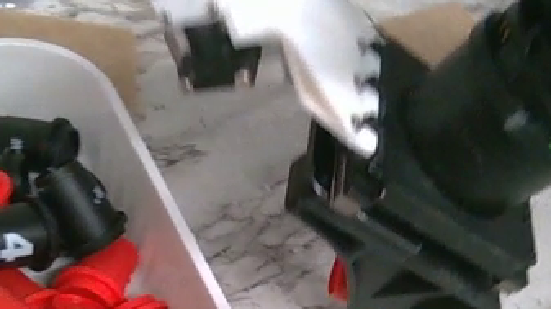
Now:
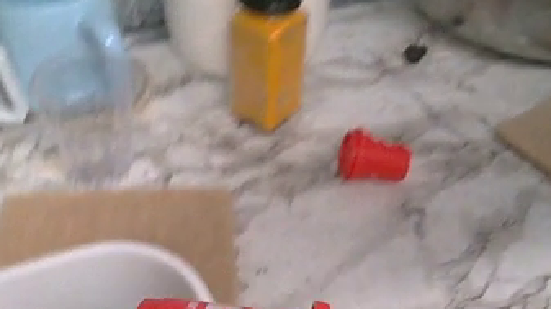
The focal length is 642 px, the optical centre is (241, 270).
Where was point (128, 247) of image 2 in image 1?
[41, 45]
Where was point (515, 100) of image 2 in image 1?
[398, 4]
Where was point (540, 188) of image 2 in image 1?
hidden
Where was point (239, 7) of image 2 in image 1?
out of view
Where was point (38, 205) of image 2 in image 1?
out of view
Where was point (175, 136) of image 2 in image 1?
out of view
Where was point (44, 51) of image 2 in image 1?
out of view
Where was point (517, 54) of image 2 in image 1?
out of view
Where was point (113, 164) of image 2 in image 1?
out of view
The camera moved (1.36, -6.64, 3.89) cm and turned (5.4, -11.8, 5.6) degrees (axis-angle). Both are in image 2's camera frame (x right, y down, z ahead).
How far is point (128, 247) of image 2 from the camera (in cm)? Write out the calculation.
Same point in image 1: (41, 45)
Lens distortion: small
Corrected for the turn = (41, 45) rotated by (-5.4, 11.8, -5.6) degrees = (166, 132)
Parallax in y = 132 - 247 = -115 px
Pixels from centre = 132 - 270 = -138 px
Depth = (focal length * move down - pixels from centre * move ahead) / parallax = (642 * (-6.64) - (-138) * 3.89) / (-115) = (-4262.88 - (-536.82)) / (-115) = -3726.06 / (-115) = 32.4 cm
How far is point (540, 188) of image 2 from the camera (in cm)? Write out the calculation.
Same point in image 1: hidden, so can't triangulate
Depth ~ 44.5 cm
